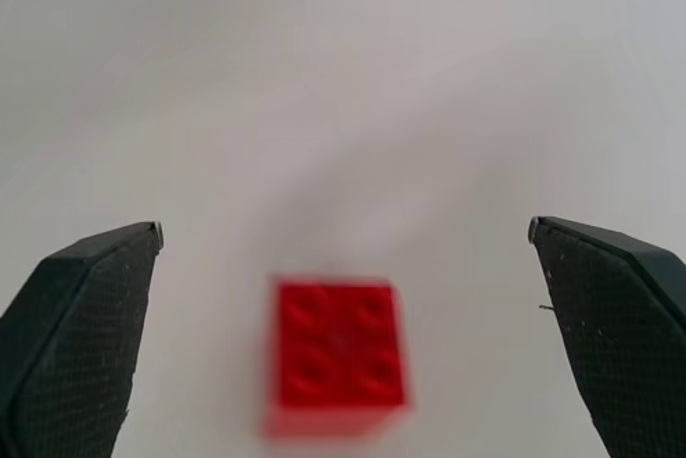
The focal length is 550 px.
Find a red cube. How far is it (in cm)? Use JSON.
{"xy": [336, 354], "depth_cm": 12.8}
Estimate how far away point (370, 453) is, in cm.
14.1
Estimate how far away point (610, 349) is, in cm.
7.7
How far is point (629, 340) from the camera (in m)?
0.07
